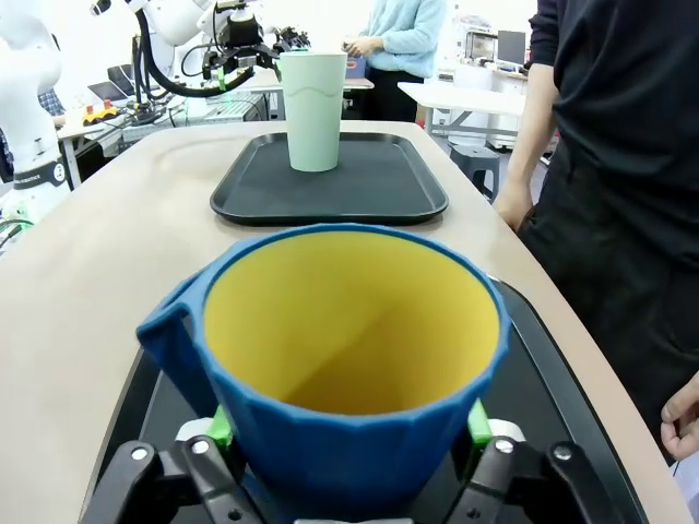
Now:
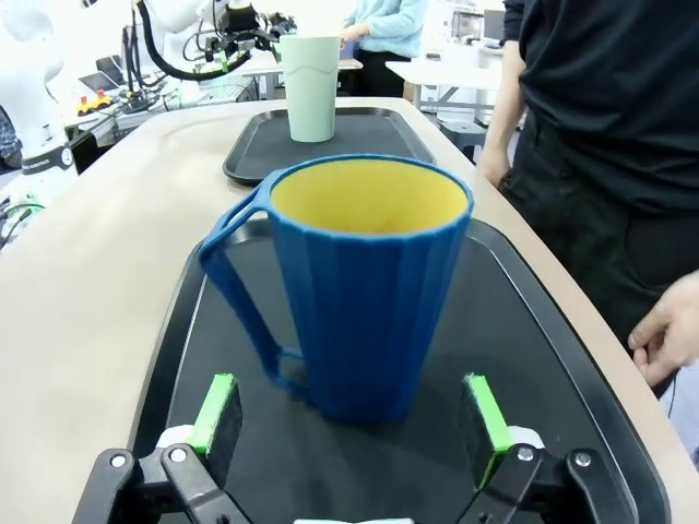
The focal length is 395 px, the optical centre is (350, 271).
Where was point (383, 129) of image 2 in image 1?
[392, 159]
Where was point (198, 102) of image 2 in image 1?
[204, 117]
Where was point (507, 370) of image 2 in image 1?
hidden
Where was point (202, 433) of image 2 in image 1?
on the gripper
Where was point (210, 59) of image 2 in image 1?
[207, 76]
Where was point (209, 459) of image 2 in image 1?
on the gripper
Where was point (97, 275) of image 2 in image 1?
[64, 322]
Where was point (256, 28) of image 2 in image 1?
[258, 44]
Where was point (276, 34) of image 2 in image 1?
[280, 50]
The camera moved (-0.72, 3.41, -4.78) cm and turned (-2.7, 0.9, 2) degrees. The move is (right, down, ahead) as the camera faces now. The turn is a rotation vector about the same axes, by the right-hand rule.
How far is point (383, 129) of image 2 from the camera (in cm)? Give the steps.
In image 1: (392, 159)
Lens distortion: too large to triangulate
Depth ≈ 62.5 cm
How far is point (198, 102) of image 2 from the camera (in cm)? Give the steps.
In image 1: (204, 117)
Lens distortion: too large to triangulate
Depth ≈ 156.3 cm
